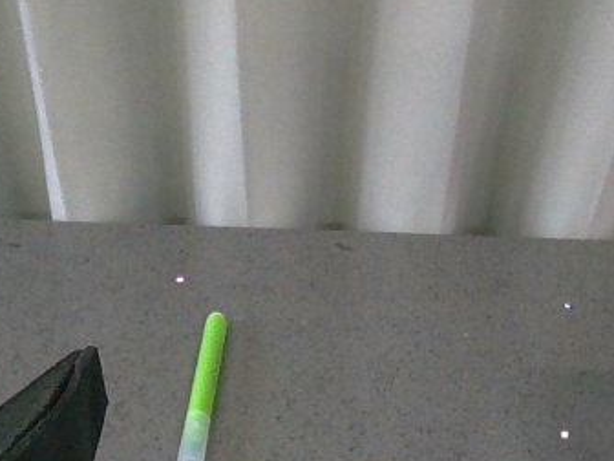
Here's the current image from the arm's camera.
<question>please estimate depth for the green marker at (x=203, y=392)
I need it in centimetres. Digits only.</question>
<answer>47.4</answer>
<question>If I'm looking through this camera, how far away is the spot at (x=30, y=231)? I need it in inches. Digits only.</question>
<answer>25.6</answer>
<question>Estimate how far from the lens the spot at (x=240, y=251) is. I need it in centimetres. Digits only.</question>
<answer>63.4</answer>
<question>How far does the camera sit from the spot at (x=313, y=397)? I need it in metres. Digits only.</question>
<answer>0.485</answer>
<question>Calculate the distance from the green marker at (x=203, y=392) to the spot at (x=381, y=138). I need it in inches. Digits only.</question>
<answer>10.6</answer>
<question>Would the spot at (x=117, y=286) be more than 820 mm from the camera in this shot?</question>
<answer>no</answer>
